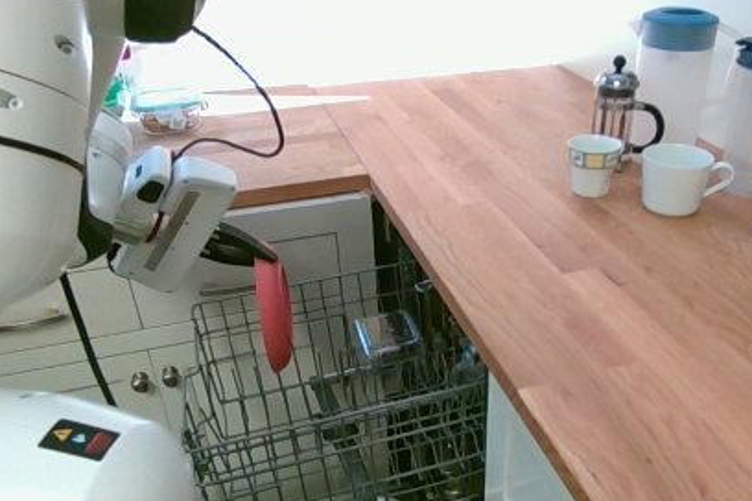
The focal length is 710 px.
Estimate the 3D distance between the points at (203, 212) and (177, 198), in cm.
3.7
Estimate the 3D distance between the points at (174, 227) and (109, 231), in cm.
15.8
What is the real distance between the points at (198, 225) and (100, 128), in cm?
18.6
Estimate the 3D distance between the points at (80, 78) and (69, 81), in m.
0.010
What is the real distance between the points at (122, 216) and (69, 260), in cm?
12.8
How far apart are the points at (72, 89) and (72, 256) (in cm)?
20.5
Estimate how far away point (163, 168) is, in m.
0.845
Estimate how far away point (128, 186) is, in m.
0.852
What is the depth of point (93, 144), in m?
0.744
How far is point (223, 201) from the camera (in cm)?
89.8
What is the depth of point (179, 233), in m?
0.915
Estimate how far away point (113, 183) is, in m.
0.758
